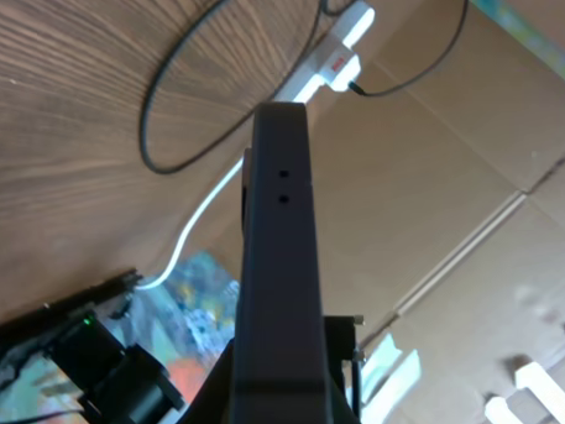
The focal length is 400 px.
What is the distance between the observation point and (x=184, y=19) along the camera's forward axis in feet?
0.859

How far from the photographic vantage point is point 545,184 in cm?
86.0

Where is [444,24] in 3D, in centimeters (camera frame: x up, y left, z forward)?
(40.0, -34.4, 85.8)

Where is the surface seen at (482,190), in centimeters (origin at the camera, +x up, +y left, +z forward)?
(4.6, -43.8, 88.3)

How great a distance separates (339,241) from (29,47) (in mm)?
825

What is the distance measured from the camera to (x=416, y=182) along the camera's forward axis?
2.979 ft

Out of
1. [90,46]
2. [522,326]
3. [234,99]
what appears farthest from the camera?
[522,326]

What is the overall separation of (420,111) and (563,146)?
29.9 centimetres

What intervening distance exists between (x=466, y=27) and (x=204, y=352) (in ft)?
3.273

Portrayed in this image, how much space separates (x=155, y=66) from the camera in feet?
0.895

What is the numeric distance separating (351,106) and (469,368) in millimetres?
665

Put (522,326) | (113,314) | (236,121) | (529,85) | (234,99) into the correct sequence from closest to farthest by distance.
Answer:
(234,99) → (236,121) → (113,314) → (529,85) → (522,326)

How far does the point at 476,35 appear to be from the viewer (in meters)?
0.849

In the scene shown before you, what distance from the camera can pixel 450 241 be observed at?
908 millimetres

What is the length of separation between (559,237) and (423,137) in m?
0.360

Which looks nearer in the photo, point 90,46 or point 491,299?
point 90,46

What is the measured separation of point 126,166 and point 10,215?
4.04 inches

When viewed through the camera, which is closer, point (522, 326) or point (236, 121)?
point (236, 121)

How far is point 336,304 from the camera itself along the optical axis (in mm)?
972

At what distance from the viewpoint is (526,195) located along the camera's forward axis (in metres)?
0.869

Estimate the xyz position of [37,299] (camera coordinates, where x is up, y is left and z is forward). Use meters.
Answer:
(-0.088, 0.245, 0.394)

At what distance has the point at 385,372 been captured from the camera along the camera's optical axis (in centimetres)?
97.2

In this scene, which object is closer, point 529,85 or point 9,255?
point 9,255
